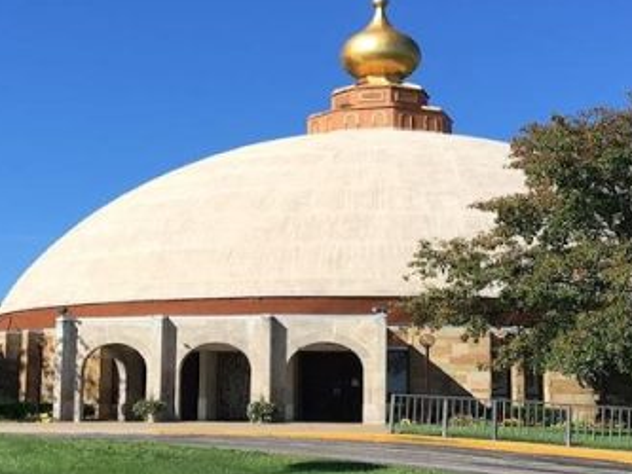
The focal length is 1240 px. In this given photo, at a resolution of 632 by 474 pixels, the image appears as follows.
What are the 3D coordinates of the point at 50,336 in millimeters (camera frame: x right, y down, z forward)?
(-10351, 3883, 47495)

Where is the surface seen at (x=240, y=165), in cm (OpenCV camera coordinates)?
(-341, -314, 5493)

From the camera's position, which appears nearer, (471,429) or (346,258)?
(471,429)

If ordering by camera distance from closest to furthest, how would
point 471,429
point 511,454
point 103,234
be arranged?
1. point 511,454
2. point 471,429
3. point 103,234

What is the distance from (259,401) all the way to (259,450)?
16522mm

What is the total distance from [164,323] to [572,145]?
1766cm

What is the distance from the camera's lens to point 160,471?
20093mm

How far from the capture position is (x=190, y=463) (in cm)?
2151

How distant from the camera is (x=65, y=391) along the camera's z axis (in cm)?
4410

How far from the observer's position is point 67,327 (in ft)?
146

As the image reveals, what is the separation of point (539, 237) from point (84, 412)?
64.8ft

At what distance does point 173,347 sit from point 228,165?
43.9 ft

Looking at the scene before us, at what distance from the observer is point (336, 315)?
143 ft

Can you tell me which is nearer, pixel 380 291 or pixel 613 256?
pixel 613 256

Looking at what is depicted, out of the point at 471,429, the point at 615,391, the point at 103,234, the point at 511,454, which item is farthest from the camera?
the point at 103,234

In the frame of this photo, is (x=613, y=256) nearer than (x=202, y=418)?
Yes

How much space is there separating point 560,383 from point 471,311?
324 inches

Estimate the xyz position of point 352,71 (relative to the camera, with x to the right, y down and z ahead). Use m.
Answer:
(1.73, -8.22, 61.97)

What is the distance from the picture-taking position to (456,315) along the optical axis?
36360mm

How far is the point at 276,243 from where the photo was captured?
46.9 metres

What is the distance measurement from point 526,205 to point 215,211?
18.7m

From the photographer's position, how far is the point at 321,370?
4627 centimetres

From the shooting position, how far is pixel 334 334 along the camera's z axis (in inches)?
1696
